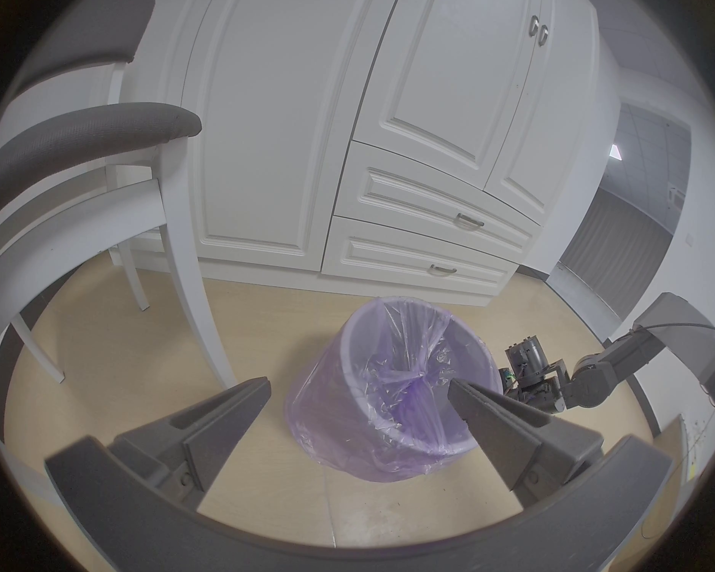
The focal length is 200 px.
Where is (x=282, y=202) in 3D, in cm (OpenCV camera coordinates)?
(-18.2, -20.1, 43.5)

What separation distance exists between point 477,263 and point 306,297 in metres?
0.61

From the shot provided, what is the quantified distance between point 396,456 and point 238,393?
16.3 centimetres

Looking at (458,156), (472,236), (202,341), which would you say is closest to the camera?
(202,341)

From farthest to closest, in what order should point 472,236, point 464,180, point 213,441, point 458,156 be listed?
point 472,236
point 464,180
point 458,156
point 213,441

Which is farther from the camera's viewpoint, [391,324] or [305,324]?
[305,324]

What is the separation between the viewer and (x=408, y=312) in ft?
0.99

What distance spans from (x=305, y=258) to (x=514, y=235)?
736 millimetres

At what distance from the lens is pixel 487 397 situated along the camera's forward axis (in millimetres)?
64

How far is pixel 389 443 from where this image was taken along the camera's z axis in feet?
0.48

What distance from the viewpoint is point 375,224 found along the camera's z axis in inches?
20.13

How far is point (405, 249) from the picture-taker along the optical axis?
57.6 centimetres

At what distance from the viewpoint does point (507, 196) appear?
1.627 ft

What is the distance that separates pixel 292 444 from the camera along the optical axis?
0.28 metres

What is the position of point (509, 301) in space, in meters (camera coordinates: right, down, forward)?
(0.927, 0.092, 1.016)

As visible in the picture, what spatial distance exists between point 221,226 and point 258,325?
278 mm

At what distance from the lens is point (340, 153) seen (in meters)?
0.39

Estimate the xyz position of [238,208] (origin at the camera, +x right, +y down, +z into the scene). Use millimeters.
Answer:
(-294, -191, 422)

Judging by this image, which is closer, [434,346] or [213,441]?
[213,441]

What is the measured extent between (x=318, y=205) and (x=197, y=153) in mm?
321

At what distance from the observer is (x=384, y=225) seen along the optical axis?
518 millimetres

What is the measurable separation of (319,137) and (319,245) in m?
0.27

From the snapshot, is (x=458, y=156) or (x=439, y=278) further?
(x=439, y=278)
